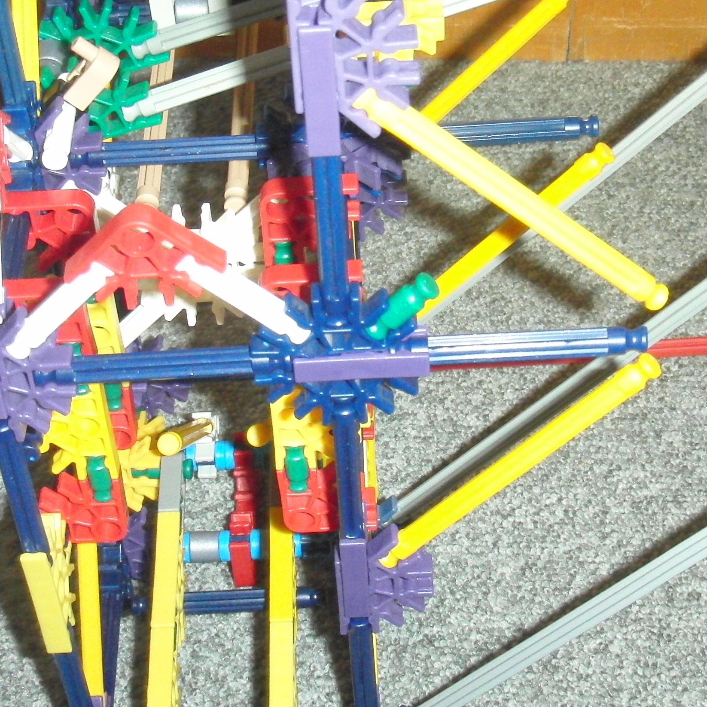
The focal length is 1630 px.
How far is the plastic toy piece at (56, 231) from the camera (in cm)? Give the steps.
Opposite edges: (2, 210), (94, 210)
True span ~ 2.2 cm
Apparent span = 94 - 2 = 92 px
Distance from the camera = focal length * true span / apparent span = 1630 * 2.2 / 92 = 39.0 cm
